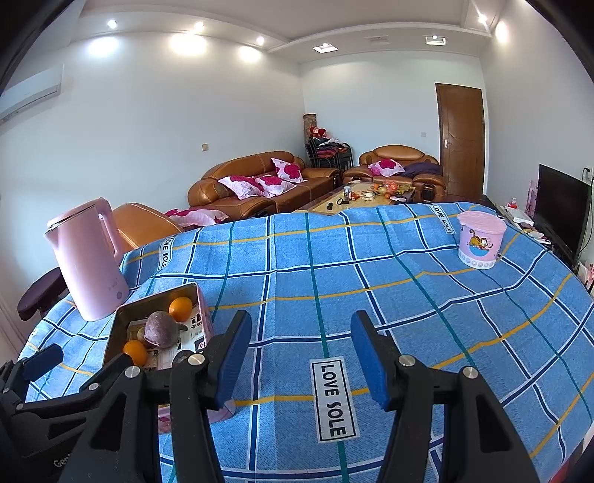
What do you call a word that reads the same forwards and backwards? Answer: A palindrome
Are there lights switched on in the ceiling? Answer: Yes, several are lit.
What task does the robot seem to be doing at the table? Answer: It seems to be handling or sorting the fruit and vegetables in a box on the table.
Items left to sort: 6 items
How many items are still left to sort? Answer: There are 6 items left to sort.
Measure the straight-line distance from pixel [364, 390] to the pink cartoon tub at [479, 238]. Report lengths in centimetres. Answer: 31.8
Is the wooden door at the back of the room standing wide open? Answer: No, it's closed.
